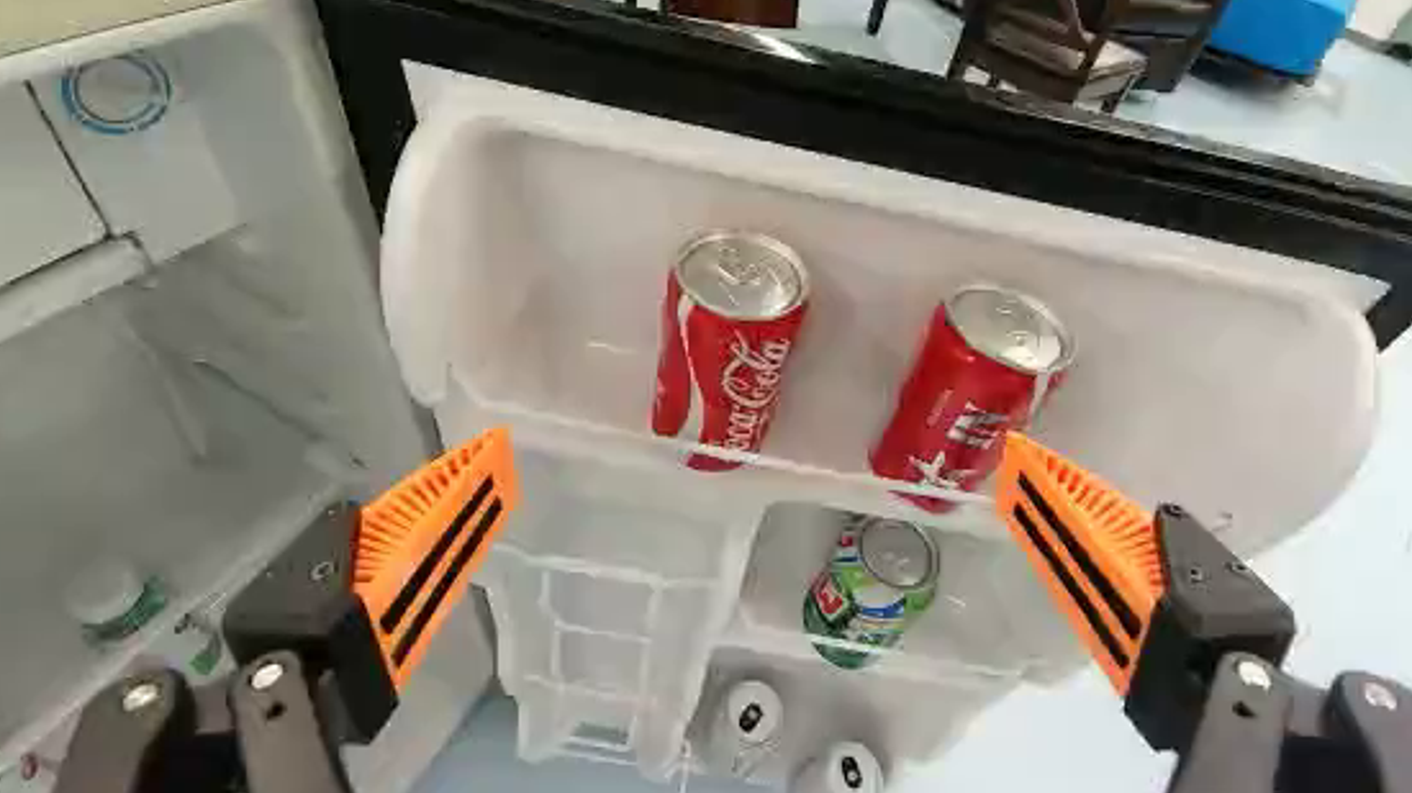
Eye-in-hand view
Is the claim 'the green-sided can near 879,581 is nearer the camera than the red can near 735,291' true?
No
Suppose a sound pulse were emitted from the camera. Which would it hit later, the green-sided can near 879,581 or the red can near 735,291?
The green-sided can
